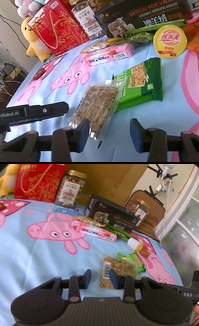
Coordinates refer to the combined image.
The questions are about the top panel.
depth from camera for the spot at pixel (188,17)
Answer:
The spot at pixel (188,17) sits about 25 centimetres away.
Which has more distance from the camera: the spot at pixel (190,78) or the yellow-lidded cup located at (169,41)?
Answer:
The yellow-lidded cup located at (169,41) is further.
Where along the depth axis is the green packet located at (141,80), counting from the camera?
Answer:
Estimated at 19 centimetres.
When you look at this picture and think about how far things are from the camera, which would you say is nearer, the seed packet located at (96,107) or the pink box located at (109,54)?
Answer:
It looks like the seed packet is nearer.
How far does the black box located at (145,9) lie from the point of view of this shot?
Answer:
Roughly 28 centimetres.
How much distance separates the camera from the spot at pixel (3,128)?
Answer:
The spot at pixel (3,128) sits about 18 centimetres away.
